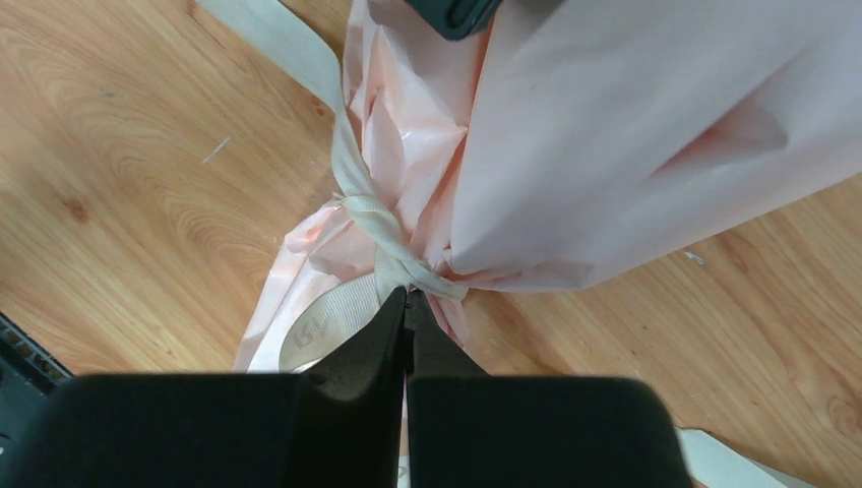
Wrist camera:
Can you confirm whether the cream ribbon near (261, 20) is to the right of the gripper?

no

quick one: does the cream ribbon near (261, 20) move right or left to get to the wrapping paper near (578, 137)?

right

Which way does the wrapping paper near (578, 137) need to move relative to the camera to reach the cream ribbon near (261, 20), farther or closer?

farther

